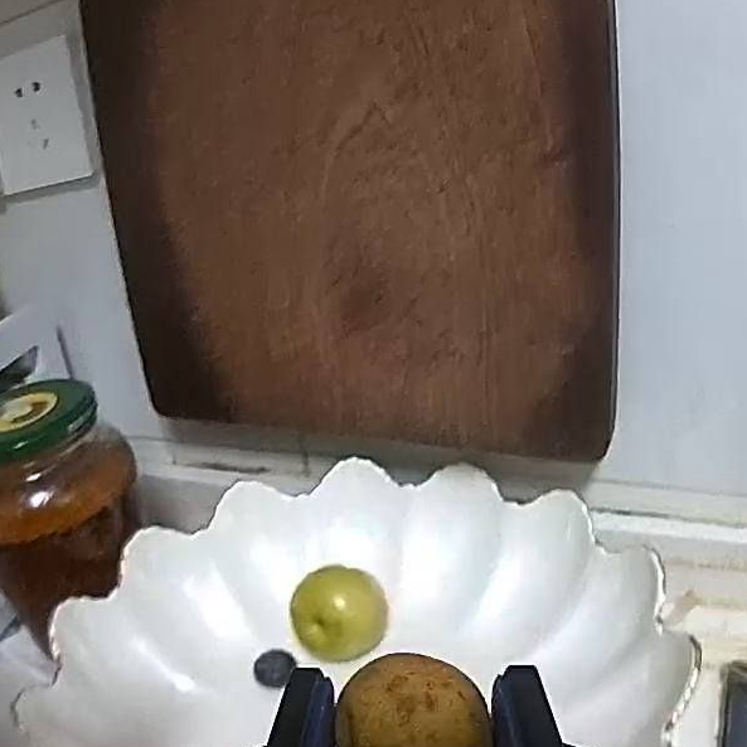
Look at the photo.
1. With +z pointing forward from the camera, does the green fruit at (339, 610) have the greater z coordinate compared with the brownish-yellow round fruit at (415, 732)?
yes
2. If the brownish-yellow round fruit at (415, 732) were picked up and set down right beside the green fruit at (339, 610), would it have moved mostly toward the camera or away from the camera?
away from the camera
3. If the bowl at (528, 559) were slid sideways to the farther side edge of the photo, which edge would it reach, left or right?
left
